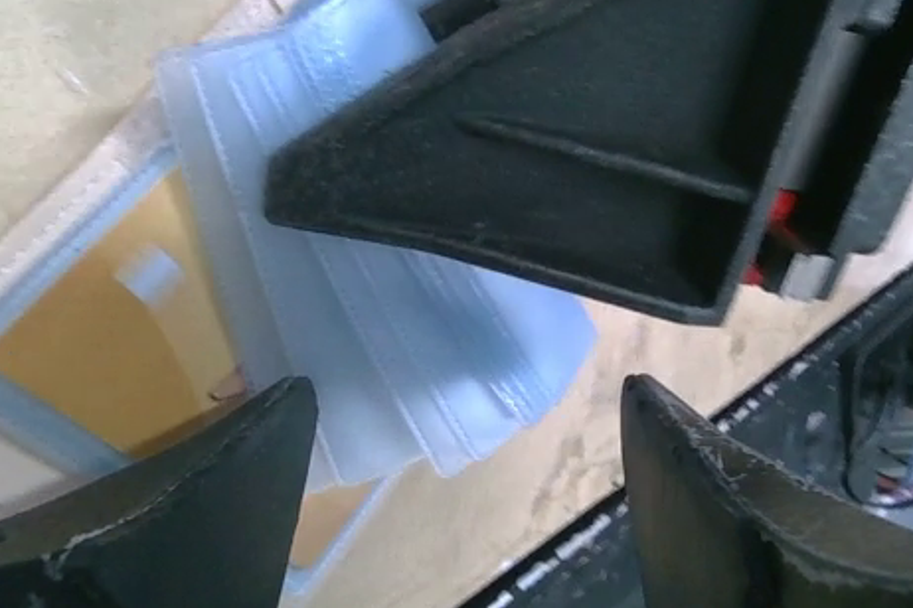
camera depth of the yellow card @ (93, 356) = 14 cm.
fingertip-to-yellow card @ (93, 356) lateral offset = Left 7 cm.
